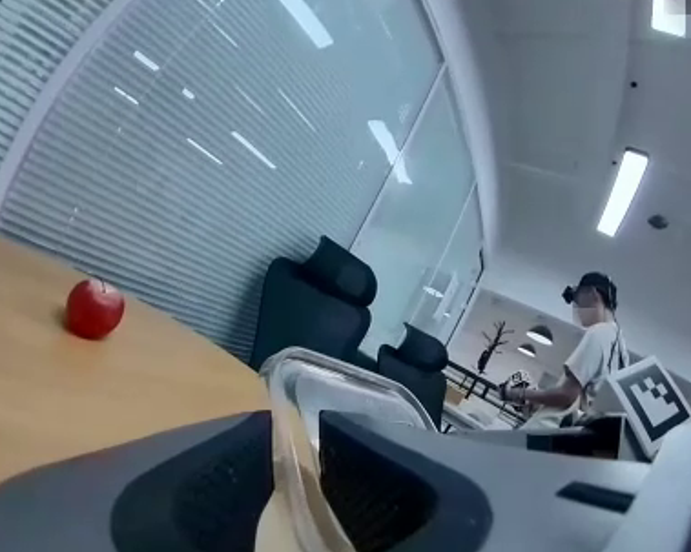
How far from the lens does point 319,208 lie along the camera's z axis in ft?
3.353

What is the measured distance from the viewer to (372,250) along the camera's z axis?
137.7 centimetres

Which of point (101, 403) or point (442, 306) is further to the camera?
point (442, 306)

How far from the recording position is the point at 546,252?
11.757ft

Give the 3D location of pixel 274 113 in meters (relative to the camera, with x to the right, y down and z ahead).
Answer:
(-0.202, -0.497, 0.746)

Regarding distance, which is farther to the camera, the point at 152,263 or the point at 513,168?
the point at 513,168

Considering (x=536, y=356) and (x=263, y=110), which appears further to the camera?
(x=536, y=356)

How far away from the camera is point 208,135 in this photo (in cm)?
62.2

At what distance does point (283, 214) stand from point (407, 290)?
120.2cm

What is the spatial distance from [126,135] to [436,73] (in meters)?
1.566

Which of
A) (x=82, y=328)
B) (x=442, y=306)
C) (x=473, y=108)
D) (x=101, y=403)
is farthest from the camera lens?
(x=442, y=306)

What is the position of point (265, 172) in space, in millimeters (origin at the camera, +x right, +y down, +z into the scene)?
(-242, -326, 796)

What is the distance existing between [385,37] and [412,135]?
49.3cm

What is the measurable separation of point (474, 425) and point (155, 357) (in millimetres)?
1526

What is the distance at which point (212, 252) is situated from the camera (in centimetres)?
74.8

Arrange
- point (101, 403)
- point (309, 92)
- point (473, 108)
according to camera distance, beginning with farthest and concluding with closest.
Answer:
point (473, 108), point (309, 92), point (101, 403)

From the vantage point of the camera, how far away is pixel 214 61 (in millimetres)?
554

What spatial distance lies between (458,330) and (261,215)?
3532mm

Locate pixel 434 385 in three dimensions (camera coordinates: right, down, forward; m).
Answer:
(0.448, 0.532, 1.302)

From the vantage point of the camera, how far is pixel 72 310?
0.258 meters

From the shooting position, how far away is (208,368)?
1.459 feet

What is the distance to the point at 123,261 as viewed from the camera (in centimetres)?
55.3

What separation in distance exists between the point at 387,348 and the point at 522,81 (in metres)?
2.731
